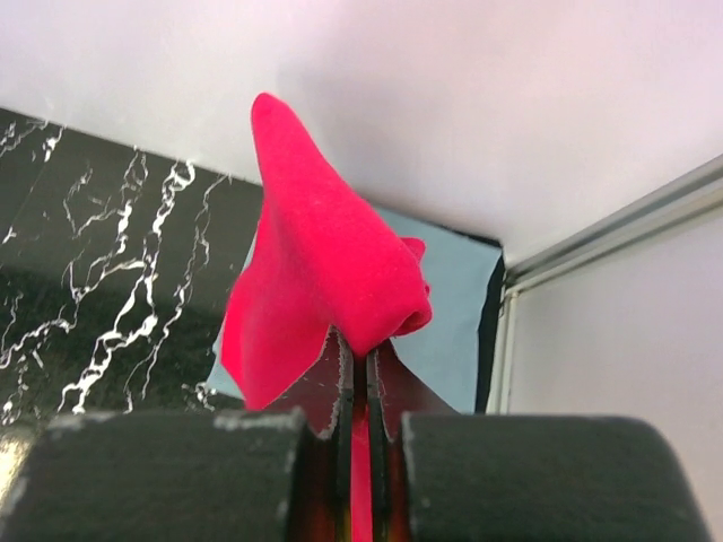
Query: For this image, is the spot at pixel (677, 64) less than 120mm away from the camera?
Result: no
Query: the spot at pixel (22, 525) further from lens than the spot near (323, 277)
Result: no
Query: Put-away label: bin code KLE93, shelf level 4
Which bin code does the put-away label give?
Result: KLE93
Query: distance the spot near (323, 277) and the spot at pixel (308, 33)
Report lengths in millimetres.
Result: approximately 227mm
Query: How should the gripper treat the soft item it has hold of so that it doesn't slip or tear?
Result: grip firmly, move slowly, avoid snagging
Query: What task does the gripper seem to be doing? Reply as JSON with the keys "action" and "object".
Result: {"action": "holding up or moving", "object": "red cloth"}
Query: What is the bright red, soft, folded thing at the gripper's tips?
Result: a piece of red fabric
